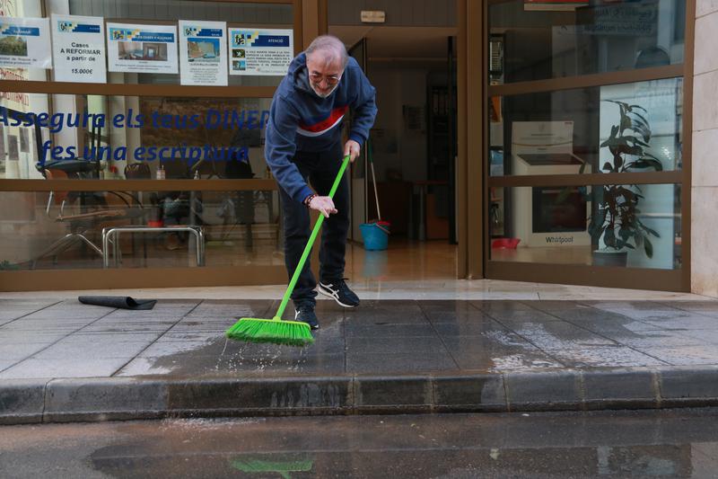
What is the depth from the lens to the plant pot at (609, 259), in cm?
608.6
